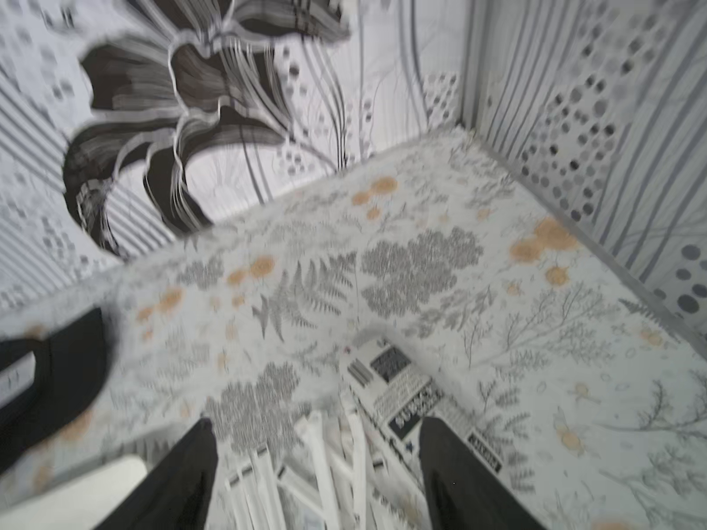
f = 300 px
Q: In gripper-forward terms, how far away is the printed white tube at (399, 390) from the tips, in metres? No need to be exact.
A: Roughly 0.13 m.
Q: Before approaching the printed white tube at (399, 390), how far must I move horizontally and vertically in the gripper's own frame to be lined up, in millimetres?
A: The gripper should go 69 mm right and 120 mm down.
